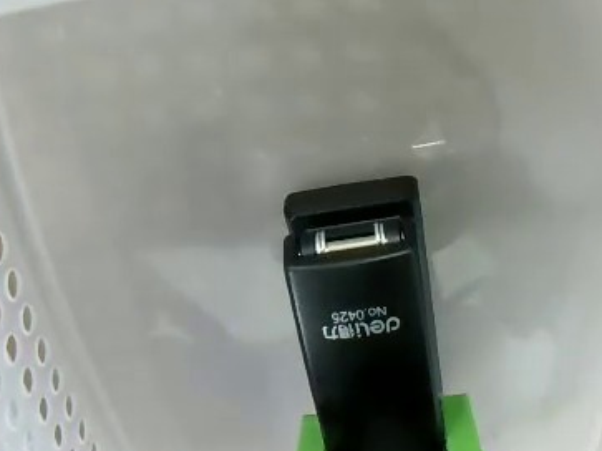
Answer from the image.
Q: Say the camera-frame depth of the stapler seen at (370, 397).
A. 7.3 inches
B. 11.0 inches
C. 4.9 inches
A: C
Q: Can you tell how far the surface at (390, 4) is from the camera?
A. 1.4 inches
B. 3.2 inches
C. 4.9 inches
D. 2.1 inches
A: C
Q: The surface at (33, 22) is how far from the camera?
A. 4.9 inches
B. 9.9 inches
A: A
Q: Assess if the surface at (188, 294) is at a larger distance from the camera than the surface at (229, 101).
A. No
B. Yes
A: B
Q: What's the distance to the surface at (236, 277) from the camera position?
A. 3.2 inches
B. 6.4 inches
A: B
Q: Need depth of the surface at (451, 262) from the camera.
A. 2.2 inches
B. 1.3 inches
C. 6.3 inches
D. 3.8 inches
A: C
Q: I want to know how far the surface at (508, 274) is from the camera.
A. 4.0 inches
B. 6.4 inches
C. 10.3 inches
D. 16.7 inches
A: B
